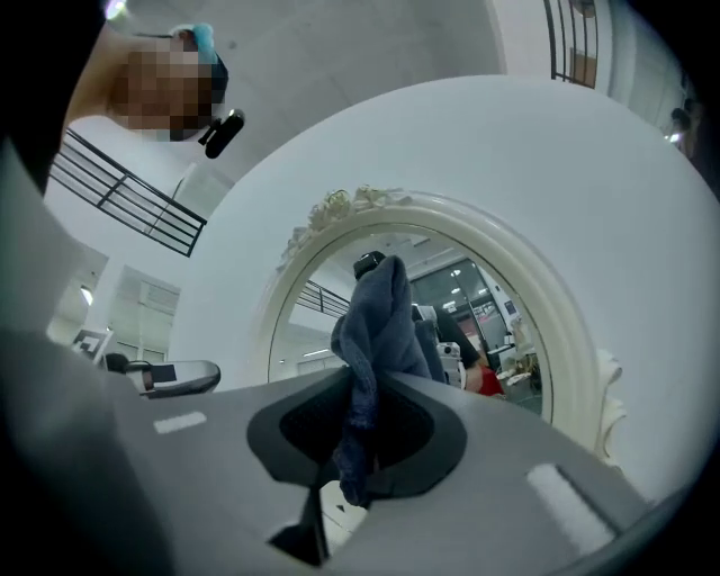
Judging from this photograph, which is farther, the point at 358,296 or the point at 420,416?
the point at 358,296

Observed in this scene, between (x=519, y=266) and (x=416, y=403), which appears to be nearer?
(x=416, y=403)

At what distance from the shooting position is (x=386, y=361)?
0.339ft

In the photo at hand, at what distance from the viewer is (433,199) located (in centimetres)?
22.7

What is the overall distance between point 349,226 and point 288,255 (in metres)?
0.142

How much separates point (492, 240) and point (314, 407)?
0.233 m

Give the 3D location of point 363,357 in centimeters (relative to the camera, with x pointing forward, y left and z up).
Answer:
(9.8, 0.0, -4.4)

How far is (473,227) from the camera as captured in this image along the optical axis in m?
0.189

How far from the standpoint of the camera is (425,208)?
0.231 m

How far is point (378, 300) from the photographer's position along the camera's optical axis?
0.106 m

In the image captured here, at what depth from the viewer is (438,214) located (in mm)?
219

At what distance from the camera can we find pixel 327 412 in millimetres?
76

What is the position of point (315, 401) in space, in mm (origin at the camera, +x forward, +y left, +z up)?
(68, 22, -53)

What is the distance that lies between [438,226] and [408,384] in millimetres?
222

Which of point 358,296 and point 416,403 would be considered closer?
point 416,403

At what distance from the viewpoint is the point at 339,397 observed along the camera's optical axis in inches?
3.36

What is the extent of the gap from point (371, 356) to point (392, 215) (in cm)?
23.9
